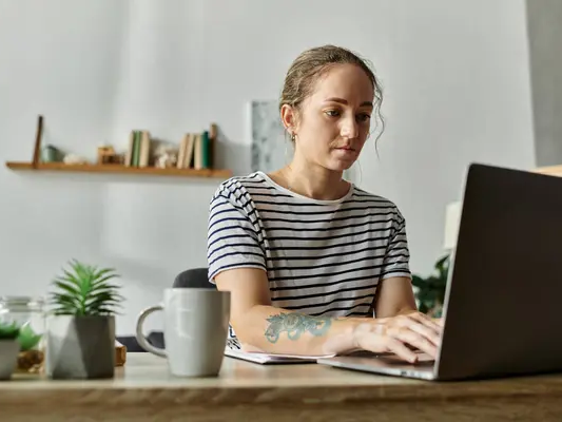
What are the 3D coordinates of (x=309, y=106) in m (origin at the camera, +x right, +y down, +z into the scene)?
(0.06, -0.20, 1.46)

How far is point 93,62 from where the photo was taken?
3.59 meters

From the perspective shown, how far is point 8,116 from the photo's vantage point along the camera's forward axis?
3.49 meters

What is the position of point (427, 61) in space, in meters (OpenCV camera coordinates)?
(0.75, -0.77, 3.88)

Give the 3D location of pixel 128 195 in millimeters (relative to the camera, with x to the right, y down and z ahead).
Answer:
(-722, -72, 3547)

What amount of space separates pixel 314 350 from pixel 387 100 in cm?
296

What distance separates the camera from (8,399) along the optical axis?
62 centimetres

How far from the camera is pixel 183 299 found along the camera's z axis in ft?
2.45

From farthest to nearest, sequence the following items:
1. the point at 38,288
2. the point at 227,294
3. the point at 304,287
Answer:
1. the point at 38,288
2. the point at 304,287
3. the point at 227,294

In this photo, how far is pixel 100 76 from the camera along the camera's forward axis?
3.59 meters

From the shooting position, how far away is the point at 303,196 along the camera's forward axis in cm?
153

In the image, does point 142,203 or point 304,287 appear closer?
point 304,287

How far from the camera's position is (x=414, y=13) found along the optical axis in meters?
3.90

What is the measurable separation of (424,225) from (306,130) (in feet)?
8.04

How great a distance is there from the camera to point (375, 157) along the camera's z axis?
3.75 meters

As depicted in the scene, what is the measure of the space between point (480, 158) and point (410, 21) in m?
0.79

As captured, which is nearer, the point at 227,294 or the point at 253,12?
the point at 227,294

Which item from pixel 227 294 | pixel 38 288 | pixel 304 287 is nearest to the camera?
pixel 227 294

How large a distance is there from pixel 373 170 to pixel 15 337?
3.14m

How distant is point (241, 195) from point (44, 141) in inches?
91.0

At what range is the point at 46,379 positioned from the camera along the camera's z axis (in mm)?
699

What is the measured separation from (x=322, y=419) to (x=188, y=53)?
3.20 meters

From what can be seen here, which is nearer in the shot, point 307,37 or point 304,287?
point 304,287
